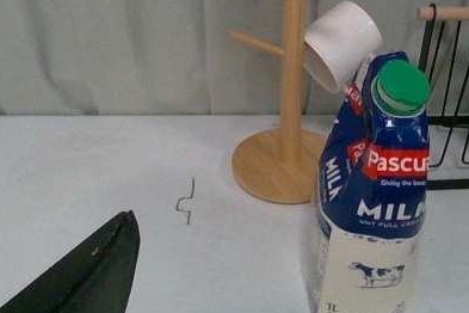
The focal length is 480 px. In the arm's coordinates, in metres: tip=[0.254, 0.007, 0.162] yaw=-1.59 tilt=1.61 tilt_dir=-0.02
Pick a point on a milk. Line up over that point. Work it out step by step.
Milk: at (371, 204)
Where the gripper would land: below the image
Gap right in the image ≈ 0.050 m
Gap up in the image ≈ 0.146 m
Image right, in the arm's axes = (cos(yaw), sin(yaw)) = (cos(-1.59), sin(-1.59)) = (-0.019, -1.000)
Image up, in the arm's axes = (-sin(yaw), cos(yaw)) = (1.000, -0.019)
Move = gap right × image right + gap up × image up = 0.050 × (-0.019, -1.000) + 0.146 × (1.000, -0.019) = (0.145, -0.053) m
Target = tip + move = (0.254, 0.007) + (0.145, -0.053) = (0.399, -0.046) m
Distance to move = √(0.145² + (-0.053)²) = 0.154 m
Lined up already (within 0.02 m)? 0.154 ≥ 0.02, so no
